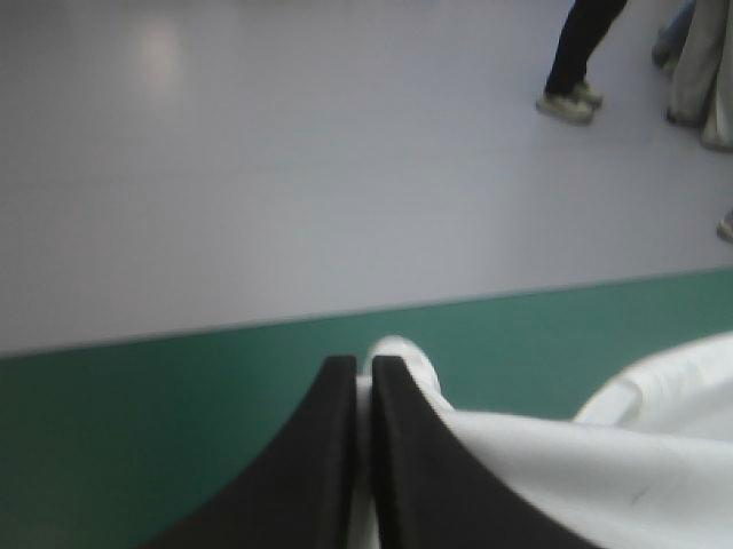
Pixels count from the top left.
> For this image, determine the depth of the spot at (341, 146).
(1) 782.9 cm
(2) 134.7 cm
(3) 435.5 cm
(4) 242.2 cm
(4) 242.2 cm
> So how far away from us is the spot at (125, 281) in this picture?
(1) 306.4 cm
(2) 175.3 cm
(2) 175.3 cm
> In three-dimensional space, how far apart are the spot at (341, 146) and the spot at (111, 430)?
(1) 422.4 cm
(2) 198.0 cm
(2) 198.0 cm
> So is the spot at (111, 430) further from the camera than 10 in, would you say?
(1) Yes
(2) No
(1) Yes
